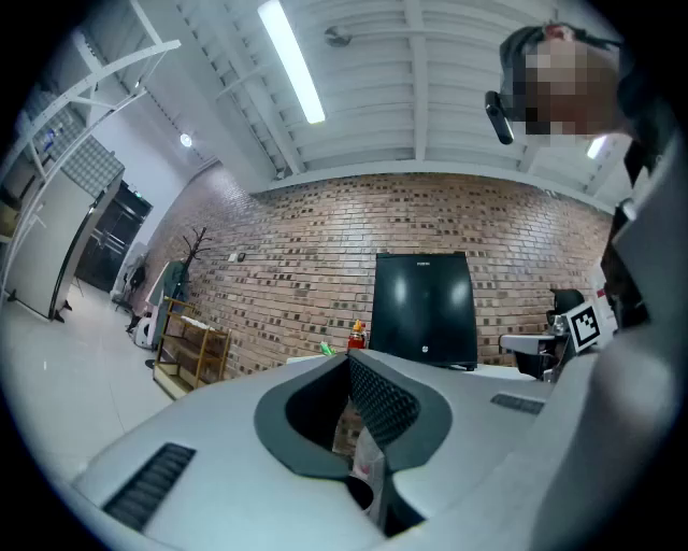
- camera range to the surface at 347,203 (m): 1.47
- greater camera distance (the surface at 342,248, the surface at 226,230): surface at 226,230
- closer one (the surface at 435,226, the surface at 251,234): surface at 435,226
- depth reading for the surface at 390,127 (m): 1.45
- depth to the surface at 353,222 (m): 1.35
- line length the surface at 435,226 to the surface at 342,248 (m): 0.77
